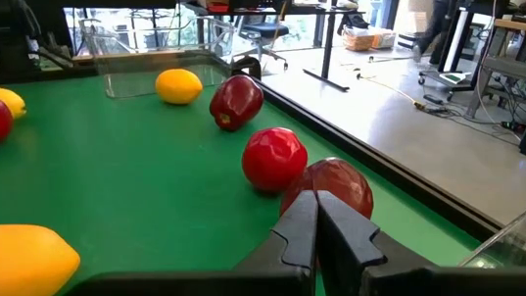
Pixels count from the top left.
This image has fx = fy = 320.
**To move the yellow plastic lemon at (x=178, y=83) closer to the middle of the picture, which way would it have to go, right or left?**
right

**Which side of the image is free of the yellow plastic lemon, right or left?**
right

